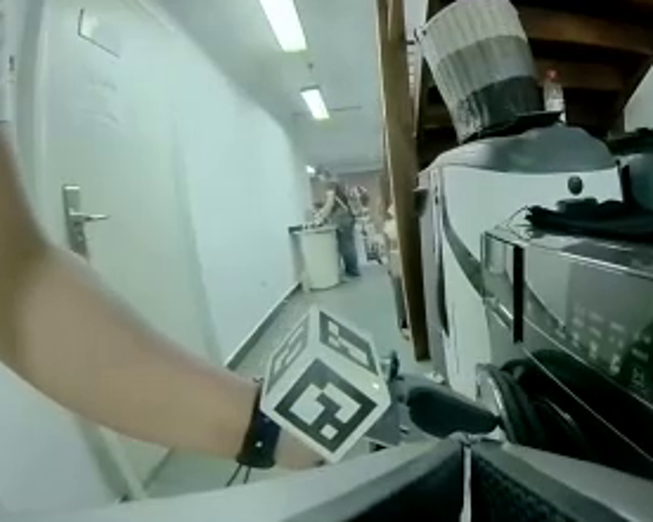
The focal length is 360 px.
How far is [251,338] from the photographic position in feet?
9.22

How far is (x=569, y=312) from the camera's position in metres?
0.27

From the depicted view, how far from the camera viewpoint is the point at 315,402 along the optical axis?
0.23 metres

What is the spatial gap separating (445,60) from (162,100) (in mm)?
1579

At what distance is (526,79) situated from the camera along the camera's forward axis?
902mm

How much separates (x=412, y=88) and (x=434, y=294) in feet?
3.84

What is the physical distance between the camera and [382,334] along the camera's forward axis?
2541 millimetres

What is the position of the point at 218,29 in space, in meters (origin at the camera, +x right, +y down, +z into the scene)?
(-0.933, -1.731, 2.627)

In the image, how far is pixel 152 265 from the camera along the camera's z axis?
1.77 m

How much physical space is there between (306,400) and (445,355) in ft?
3.27

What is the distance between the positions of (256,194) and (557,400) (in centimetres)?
335.6

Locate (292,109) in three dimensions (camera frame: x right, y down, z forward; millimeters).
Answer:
(-499, -1857, 4466)

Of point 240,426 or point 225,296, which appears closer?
point 240,426

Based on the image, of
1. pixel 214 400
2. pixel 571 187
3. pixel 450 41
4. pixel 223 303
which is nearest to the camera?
pixel 214 400

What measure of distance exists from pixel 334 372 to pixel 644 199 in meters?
1.36

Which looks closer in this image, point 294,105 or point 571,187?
point 571,187

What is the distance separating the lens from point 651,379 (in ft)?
0.53

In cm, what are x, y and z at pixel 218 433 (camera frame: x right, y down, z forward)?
(-8.0, 11.7, 24.9)

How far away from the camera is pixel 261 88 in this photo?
12.236ft

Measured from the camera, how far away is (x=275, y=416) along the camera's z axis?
23.8 cm

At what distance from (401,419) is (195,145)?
239.7cm

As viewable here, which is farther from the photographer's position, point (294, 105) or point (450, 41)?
point (294, 105)

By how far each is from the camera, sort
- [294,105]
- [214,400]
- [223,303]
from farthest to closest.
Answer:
1. [294,105]
2. [223,303]
3. [214,400]
